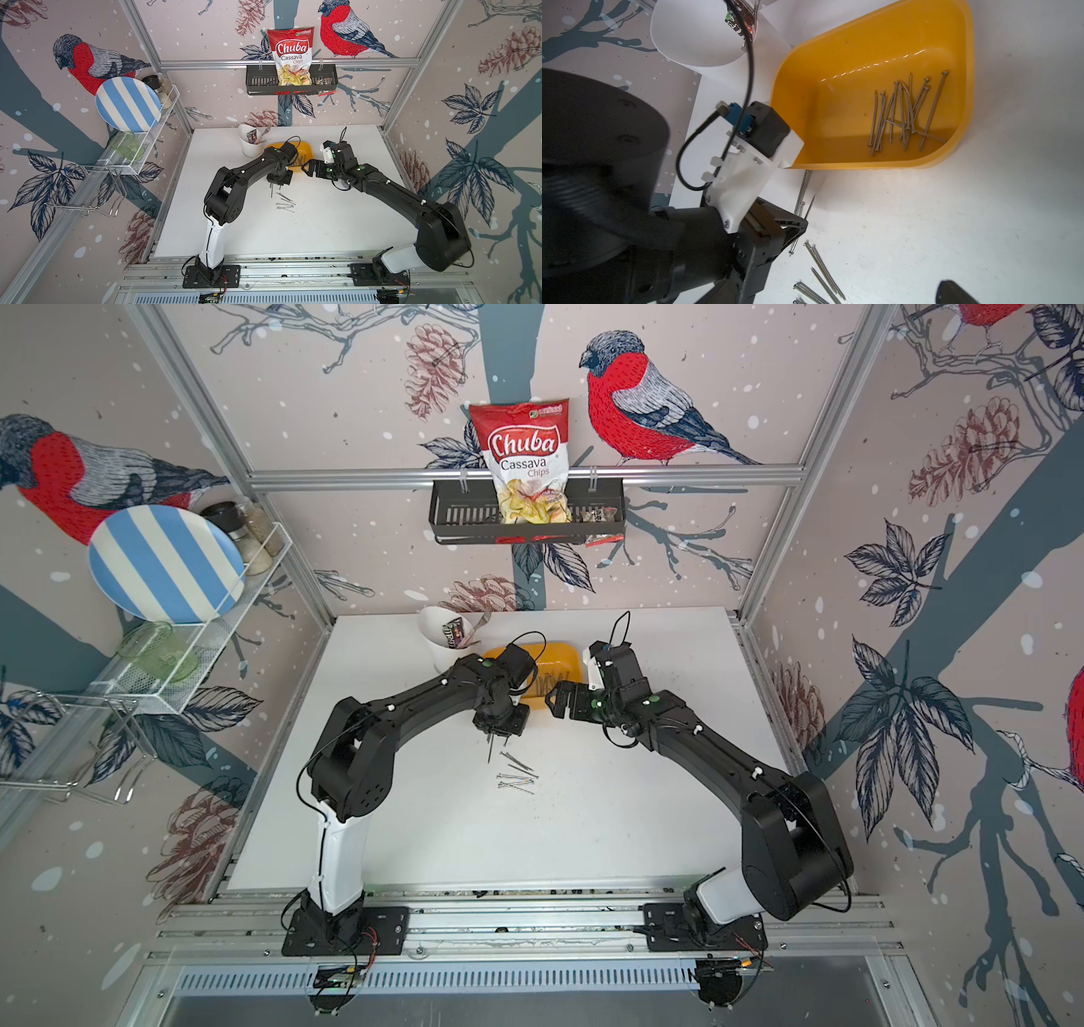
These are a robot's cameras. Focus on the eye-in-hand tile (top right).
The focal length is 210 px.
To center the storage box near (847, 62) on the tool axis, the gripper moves 0.5 in right and 3.4 in up.
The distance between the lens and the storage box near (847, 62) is 11.7 in.
